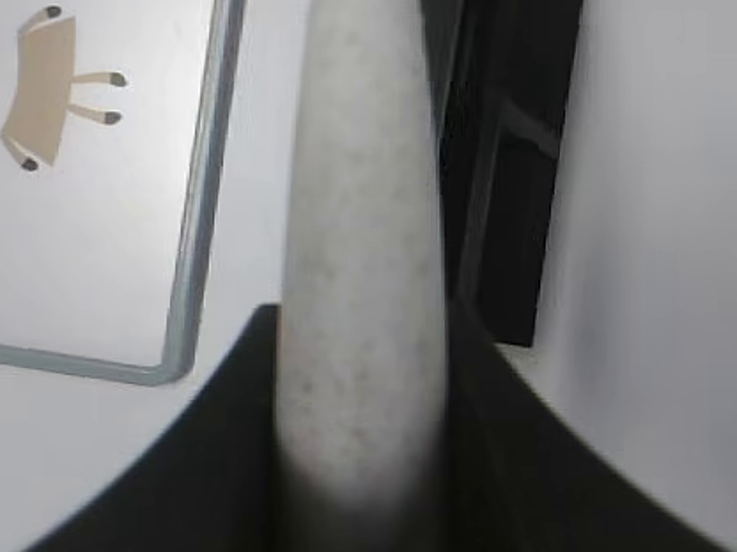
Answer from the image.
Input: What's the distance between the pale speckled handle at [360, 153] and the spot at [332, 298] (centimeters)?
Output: 1.6 cm
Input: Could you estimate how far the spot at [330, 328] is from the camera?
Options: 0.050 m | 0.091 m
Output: 0.091 m
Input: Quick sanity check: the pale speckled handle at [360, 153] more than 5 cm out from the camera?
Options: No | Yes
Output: Yes
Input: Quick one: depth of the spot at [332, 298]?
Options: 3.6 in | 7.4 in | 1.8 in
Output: 3.6 in
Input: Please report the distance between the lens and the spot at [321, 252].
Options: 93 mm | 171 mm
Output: 93 mm
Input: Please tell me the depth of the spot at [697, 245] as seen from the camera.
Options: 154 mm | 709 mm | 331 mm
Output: 331 mm
